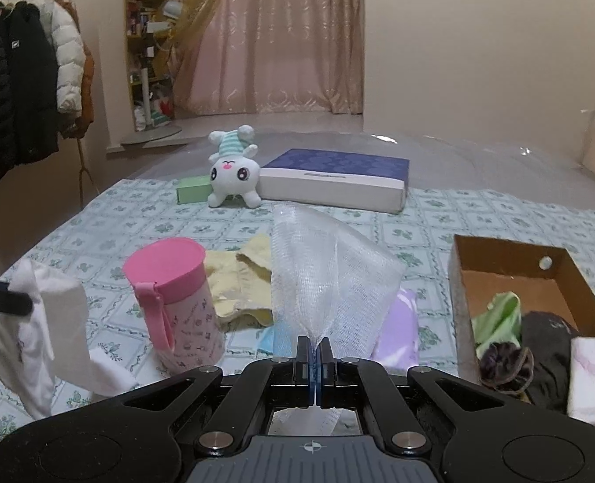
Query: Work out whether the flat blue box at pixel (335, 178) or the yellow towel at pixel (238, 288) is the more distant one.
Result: the flat blue box
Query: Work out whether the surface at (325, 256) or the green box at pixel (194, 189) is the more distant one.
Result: the green box at pixel (194, 189)
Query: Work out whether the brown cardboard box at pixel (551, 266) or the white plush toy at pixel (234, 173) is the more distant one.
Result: the white plush toy
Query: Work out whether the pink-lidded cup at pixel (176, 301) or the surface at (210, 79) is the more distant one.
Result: the surface at (210, 79)
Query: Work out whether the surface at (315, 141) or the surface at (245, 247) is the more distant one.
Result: the surface at (315, 141)
